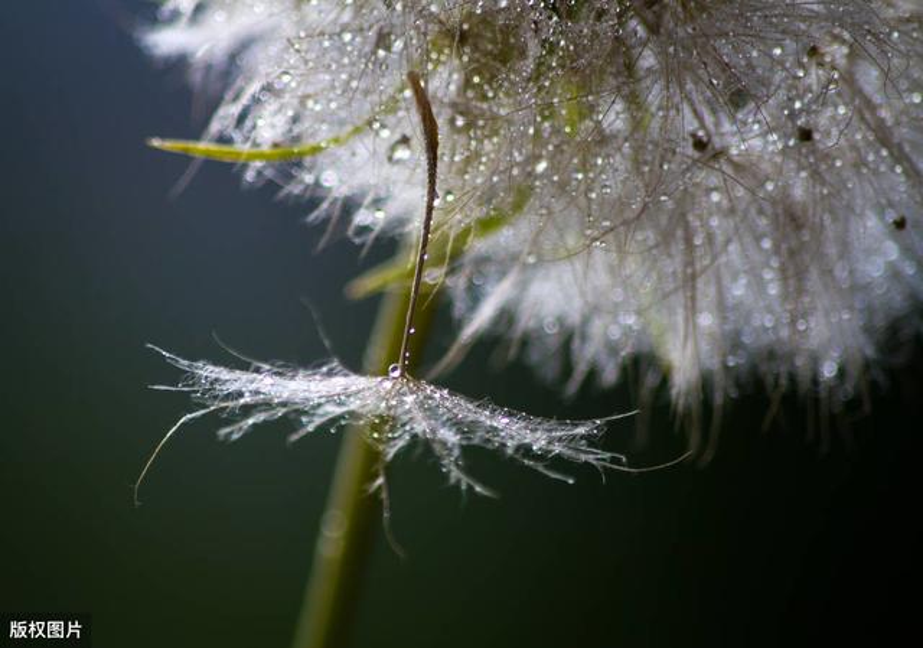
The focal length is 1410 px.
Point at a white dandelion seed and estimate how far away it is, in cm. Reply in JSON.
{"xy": [391, 393], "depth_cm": 5.5}
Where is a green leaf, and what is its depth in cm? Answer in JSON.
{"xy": [251, 153], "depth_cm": 5.8}
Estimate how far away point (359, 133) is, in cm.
6.1
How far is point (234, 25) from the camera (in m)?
0.07
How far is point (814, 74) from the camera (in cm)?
6.1
